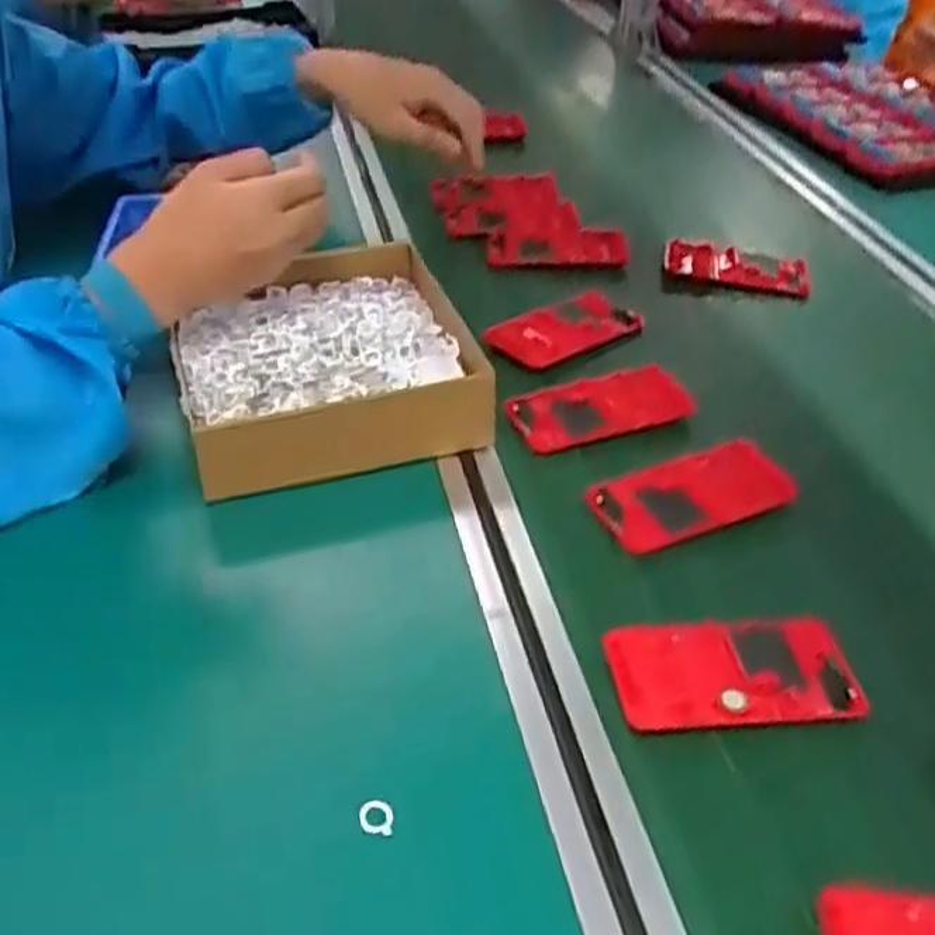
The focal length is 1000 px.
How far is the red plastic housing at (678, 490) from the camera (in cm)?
61.8
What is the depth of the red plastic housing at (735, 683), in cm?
50.1
